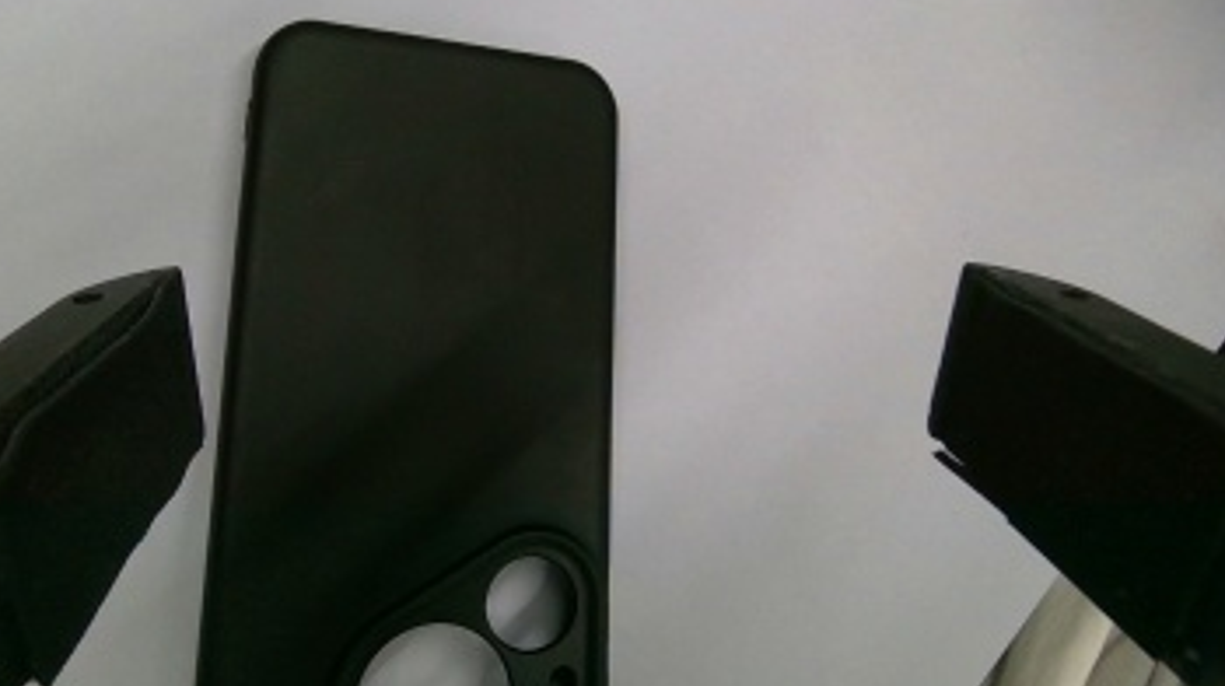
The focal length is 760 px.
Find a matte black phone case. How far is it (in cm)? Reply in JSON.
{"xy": [418, 439], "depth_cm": 14.9}
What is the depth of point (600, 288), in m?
0.16
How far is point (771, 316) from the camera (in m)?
0.18
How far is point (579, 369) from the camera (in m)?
0.16
